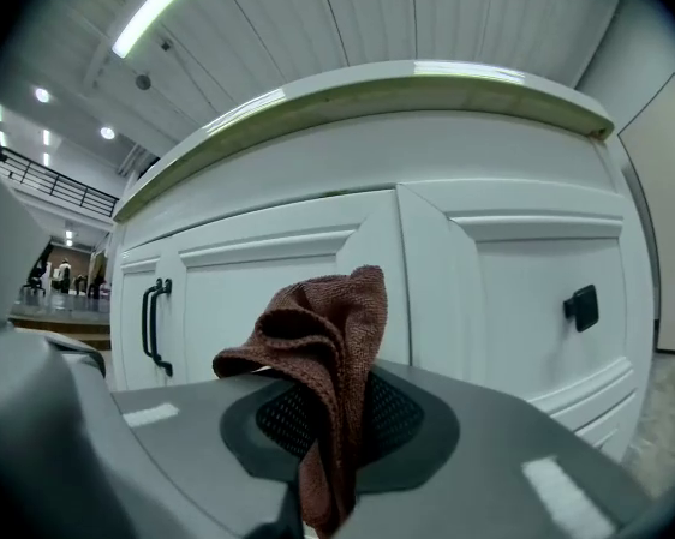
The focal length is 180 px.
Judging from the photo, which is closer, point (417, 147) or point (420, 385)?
point (420, 385)

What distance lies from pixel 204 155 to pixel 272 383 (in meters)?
0.279

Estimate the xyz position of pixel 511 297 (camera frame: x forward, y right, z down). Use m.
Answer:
(0.095, 0.121, 0.020)

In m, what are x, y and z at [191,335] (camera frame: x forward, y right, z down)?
(0.174, -0.169, 0.076)

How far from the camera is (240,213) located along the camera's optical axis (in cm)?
17.2

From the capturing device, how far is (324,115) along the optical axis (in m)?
0.154

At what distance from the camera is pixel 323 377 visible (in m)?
0.075

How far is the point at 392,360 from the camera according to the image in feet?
0.370

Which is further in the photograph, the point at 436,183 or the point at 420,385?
the point at 436,183

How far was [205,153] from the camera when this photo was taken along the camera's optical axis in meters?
0.188

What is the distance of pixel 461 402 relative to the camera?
0.046 m

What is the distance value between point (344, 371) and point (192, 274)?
0.685 feet

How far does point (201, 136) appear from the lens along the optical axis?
0.177m

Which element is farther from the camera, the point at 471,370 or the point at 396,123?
the point at 396,123

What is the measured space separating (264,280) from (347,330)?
10.0cm

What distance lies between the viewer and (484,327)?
0.098 meters

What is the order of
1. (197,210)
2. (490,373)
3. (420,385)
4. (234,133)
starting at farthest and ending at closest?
(197,210)
(234,133)
(490,373)
(420,385)

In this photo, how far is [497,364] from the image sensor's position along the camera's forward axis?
0.091 metres

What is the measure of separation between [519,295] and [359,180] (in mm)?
152

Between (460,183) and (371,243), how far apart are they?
0.084m

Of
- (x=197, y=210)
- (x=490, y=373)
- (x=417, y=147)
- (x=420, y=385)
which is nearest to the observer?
(x=420, y=385)

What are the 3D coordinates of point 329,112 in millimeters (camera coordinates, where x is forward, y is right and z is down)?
(151, -10, -159)

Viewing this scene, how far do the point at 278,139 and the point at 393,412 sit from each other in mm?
253
